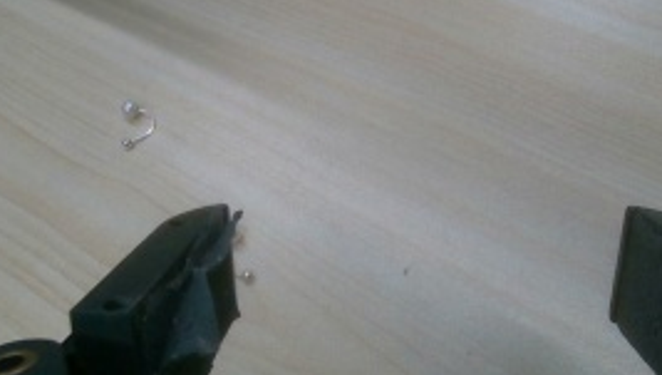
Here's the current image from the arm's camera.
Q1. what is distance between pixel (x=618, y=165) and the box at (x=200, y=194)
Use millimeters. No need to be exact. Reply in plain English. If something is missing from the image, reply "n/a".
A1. n/a

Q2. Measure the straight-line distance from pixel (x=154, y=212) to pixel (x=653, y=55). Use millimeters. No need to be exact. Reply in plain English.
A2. About 159 millimetres apart.

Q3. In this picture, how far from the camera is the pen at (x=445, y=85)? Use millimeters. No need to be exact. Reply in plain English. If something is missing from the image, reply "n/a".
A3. n/a

